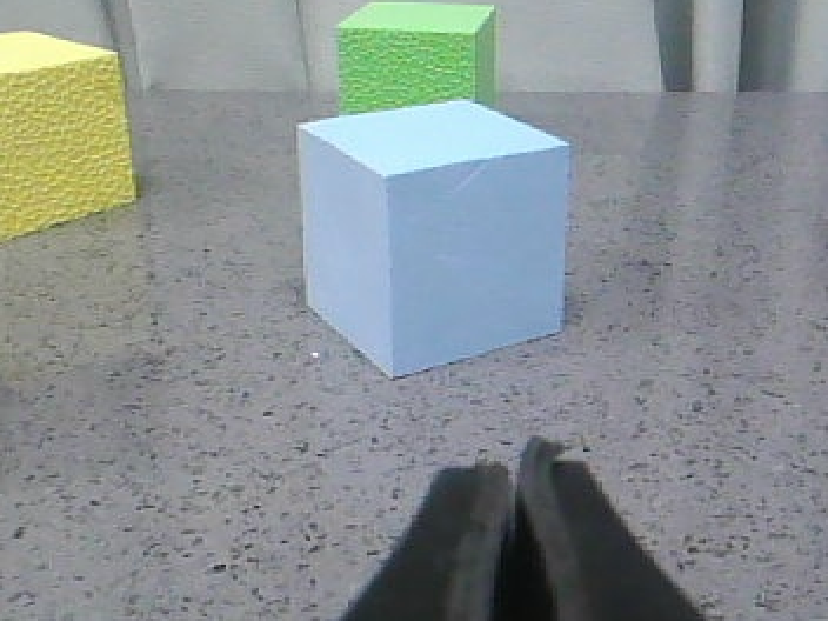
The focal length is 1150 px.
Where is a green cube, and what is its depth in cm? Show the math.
Position in the image: (417, 55)
Edges: (337, 58), (495, 58)
Span in pixels = 495 − 337 = 158 px
Actual span ≈ 7.0 cm
Depth = focal length × actual span ÷ span in pixels = 1150 × 7.0 ÷ 158 = 50.9 cm
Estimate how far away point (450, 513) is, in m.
0.106
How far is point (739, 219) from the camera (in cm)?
45.0
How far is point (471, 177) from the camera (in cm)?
31.8
